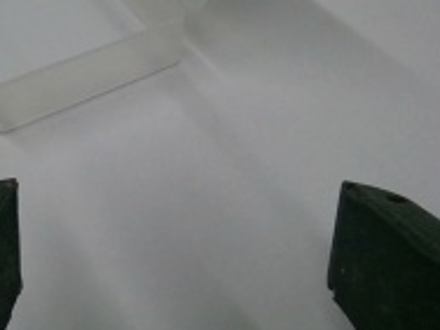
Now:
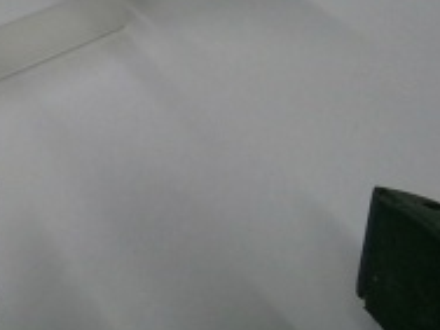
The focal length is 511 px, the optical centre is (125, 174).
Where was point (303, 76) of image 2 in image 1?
[367, 125]
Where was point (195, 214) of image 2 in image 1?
[254, 270]
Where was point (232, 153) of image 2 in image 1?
[294, 205]
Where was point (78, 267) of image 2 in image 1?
[131, 321]
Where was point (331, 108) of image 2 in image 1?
[398, 162]
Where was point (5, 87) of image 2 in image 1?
[58, 123]
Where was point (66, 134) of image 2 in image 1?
[120, 176]
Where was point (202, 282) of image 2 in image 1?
out of view
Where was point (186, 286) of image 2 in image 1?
out of view
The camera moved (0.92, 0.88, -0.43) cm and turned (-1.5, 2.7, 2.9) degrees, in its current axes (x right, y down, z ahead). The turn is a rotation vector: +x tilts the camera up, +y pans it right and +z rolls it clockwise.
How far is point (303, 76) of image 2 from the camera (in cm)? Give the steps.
Match in image 1: (367, 125)
Lens distortion: small
Corrected for the turn = (367, 125) rotated by (1.5, -2.7, -2.9) degrees = (336, 101)
Parallax in x = 336 − 303 = 33 px
Pixels from centre = 336 − 125 = 211 px
Depth = (focal length × move right − pixels from centre × move ahead) ÷ parallax = (511 × 0.92 − 211 × (-0.43)) ÷ 33 = (470.12 − (-90.73)) ÷ 33 = 560.85 ÷ 33 = 17.0 cm
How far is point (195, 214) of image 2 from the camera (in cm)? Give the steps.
Match in image 1: (254, 270)
Lens distortion: small
Corrected for the turn = (254, 270) rotated by (1.5, -2.7, -2.9) degrees = (232, 249)
Parallax in x = 232 − 195 = 37 px
Pixels from centre = 232 − 125 = 107 px
Depth = (focal length × move right − pixels from centre × move ahead) ÷ parallax = (511 × 0.92 − 107 × (-0.43)) ÷ 37 = (470.12 − (-46.01)) ÷ 37 = 516.13 ÷ 37 = 13.9 cm
